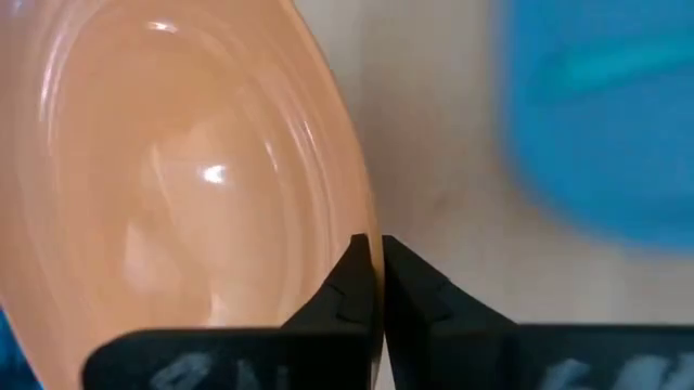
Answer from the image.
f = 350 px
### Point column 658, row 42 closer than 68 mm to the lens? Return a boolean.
False

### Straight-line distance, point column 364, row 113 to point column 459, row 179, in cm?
Around 7.2 cm.

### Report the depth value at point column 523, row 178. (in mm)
Around 185 mm.

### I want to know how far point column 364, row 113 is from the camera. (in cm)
Around 22.3 cm.

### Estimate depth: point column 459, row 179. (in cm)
Around 20.1 cm.

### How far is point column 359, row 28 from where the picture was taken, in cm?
Around 21.9 cm.

